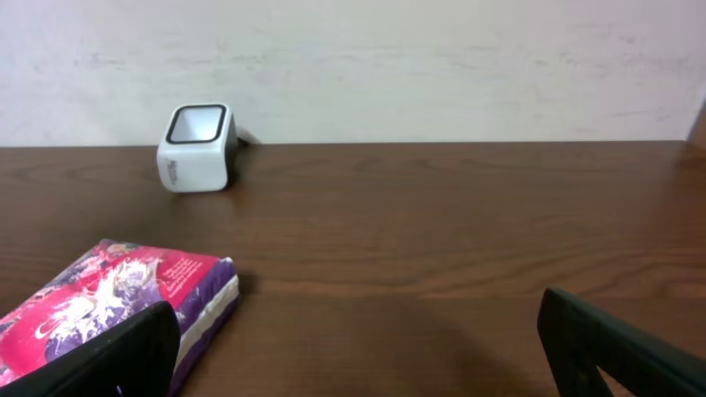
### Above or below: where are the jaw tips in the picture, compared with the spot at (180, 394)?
Above.

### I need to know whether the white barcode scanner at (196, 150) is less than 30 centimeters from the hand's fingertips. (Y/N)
N.

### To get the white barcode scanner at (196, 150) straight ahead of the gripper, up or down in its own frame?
Down.

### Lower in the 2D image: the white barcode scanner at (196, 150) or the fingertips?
The fingertips.

